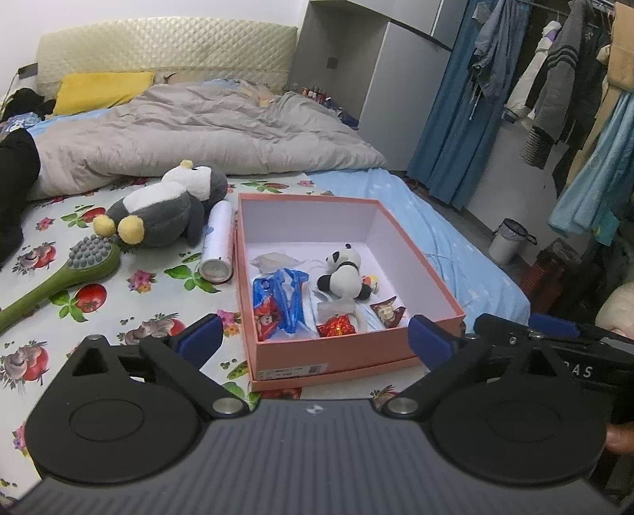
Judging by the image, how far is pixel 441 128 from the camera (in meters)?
2.270

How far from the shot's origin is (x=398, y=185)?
108.0cm

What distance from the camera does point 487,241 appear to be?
2137mm

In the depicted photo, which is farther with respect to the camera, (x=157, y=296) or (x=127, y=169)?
(x=127, y=169)

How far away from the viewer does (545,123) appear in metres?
0.742

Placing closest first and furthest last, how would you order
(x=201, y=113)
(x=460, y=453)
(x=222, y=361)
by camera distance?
1. (x=460, y=453)
2. (x=222, y=361)
3. (x=201, y=113)

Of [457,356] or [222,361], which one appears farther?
[222,361]

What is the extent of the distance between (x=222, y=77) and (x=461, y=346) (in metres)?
2.133

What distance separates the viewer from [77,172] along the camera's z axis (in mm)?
589

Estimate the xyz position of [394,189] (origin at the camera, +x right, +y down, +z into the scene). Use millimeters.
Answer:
(278, -209, 1018)

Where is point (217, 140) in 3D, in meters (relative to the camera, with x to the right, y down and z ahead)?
(-0.285, -0.311, 0.786)

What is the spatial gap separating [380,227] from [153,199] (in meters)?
0.477

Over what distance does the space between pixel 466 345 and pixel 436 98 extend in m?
2.670

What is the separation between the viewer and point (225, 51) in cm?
160.7

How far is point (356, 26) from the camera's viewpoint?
1.776 metres

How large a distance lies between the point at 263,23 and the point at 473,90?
5.075ft

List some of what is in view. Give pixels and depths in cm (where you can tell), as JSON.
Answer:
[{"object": "penguin", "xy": [159, 214], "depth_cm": 47.2}, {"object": "pink box", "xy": [329, 353], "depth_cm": 34.9}, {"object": "panda", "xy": [345, 273], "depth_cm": 53.2}, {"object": "bed", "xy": [60, 317]}, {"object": "white can", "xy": [218, 246], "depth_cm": 52.1}, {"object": "green brush", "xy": [79, 266], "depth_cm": 41.1}]

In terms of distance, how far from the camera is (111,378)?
59 millimetres
